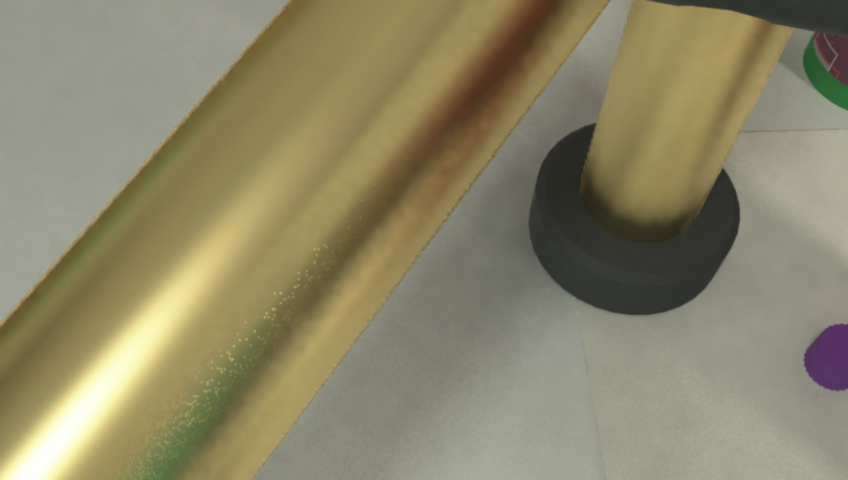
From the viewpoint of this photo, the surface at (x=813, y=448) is 37.0 cm away.
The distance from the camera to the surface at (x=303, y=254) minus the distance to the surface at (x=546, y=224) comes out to -24.1 cm.
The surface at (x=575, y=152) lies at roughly 40.9 cm from the camera.
